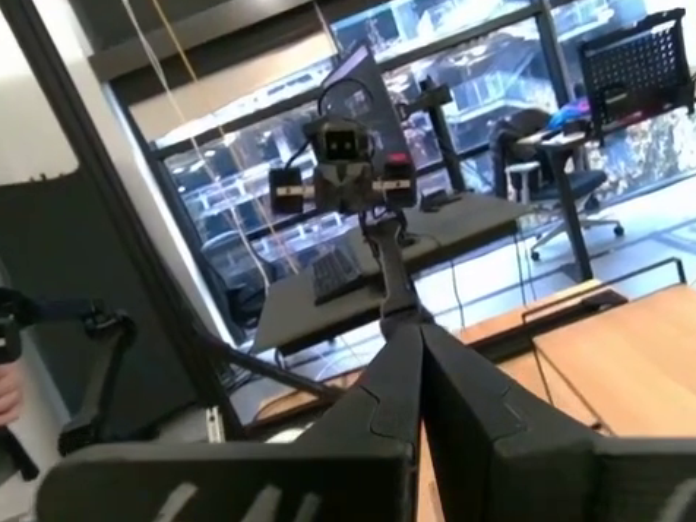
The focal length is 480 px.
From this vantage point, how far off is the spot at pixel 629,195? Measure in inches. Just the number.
139.0
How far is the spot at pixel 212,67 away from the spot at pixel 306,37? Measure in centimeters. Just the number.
72.0
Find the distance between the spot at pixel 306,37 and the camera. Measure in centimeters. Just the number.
347.2
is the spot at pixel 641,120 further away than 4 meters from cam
no
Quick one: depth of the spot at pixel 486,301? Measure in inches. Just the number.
118.9
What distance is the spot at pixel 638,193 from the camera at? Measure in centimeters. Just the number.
352.6
